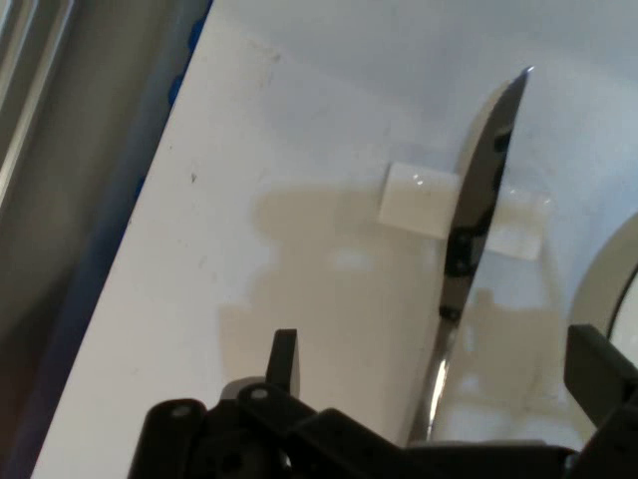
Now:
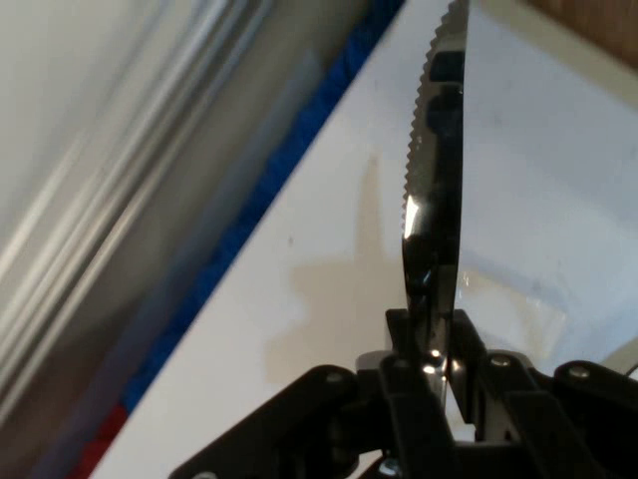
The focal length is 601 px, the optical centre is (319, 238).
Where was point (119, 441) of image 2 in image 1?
[47, 457]
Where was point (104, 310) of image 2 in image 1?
[26, 300]
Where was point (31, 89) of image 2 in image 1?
out of view
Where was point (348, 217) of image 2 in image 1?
[259, 132]
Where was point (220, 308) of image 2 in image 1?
[129, 278]
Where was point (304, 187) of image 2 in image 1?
[197, 105]
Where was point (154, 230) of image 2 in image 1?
[57, 198]
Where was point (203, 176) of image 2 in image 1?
[100, 123]
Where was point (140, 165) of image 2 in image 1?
out of view
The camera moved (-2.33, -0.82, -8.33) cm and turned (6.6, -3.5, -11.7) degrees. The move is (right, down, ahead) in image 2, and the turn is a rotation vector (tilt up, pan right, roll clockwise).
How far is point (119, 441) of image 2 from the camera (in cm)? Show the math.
In image 1: (47, 457)
Lens distortion: small
Corrected for the turn = (47, 457) rotated by (-6.6, 3.5, 11.7) degrees = (33, 473)
Shift in x = 33 - 119 = -86 px
Pixels from centre = 33 - 319 = -286 px
Depth = (focal length × move right - pixels from centre × move ahead) / shift = (601 × (-2.33) - (-286) × (-8.33)) / (-86) = (-1400.33 - 2382.38) / (-86) = -3782.71 / (-86) = 44.0 cm
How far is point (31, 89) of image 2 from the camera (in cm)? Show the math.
In image 1: out of view, so can't triangulate
Depth ≈ 50.1 cm
